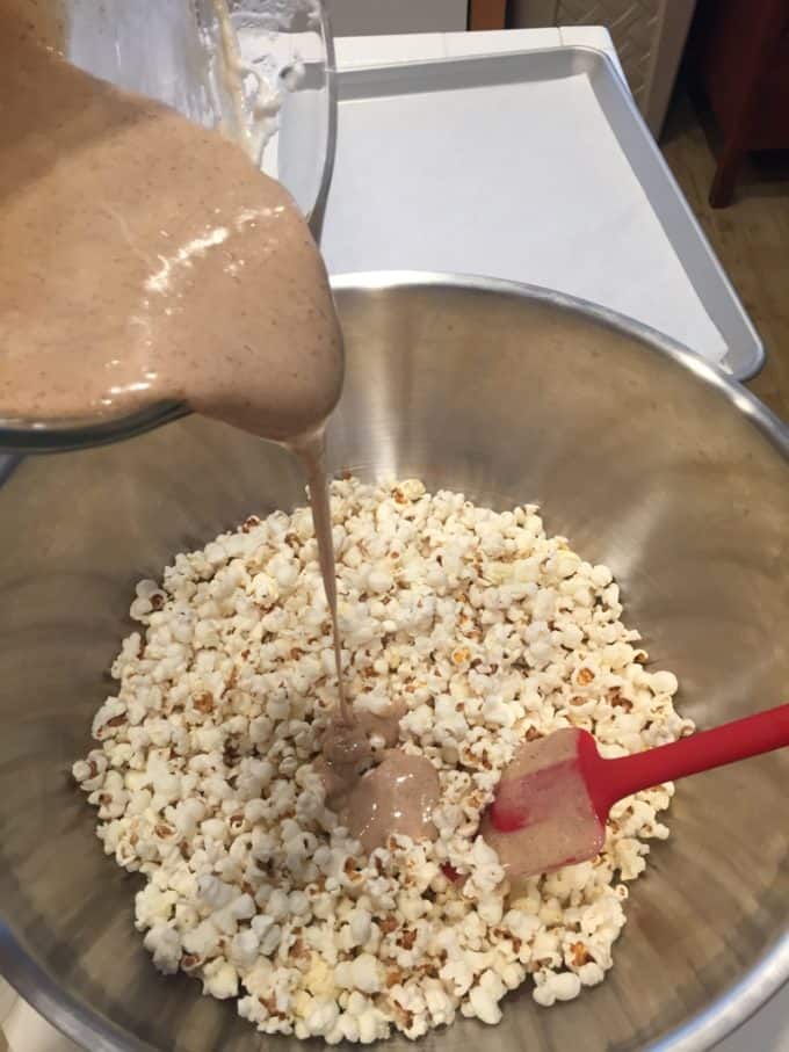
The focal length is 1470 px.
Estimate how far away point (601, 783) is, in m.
0.866
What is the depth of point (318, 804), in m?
0.911
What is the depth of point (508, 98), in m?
1.198
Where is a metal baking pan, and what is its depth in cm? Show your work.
Position in the image: (527, 190)
Edges: (339, 110), (760, 340)
Span in the image = sqrt((760 - 339)**2 + (340 - 110)**2) = 480 px
True span ~ 37.0 cm
Depth = focal length * true span / span in the image = 1470 * 37.0 / 480 = 113.3 cm
